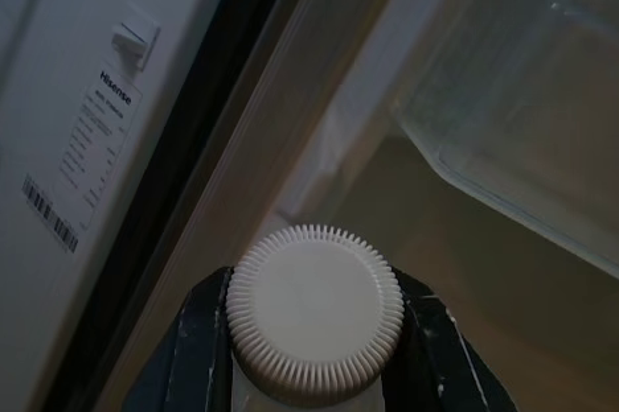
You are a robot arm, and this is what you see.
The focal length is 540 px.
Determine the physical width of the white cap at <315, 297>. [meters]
Around 0.027 meters, I'd say.
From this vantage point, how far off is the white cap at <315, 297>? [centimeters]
I'd estimate 8.4 centimeters.
